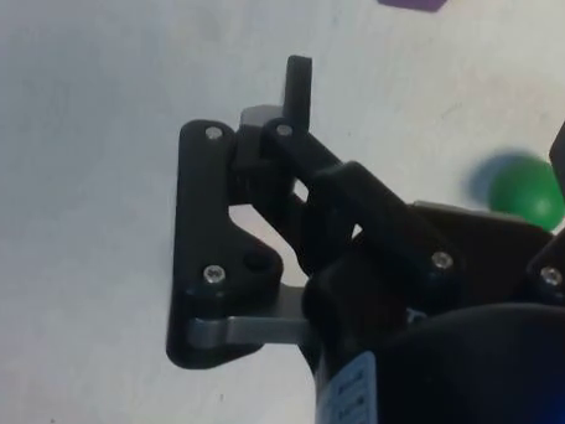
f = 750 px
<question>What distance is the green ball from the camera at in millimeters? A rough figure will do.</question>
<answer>399 millimeters</answer>
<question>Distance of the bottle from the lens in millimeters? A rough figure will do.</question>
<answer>Not visible</answer>
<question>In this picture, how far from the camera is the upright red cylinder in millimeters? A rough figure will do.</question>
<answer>Not in frame</answer>
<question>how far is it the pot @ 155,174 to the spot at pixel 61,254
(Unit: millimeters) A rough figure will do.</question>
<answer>Pot not visible</answer>
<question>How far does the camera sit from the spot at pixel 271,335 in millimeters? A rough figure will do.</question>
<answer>148 millimeters</answer>
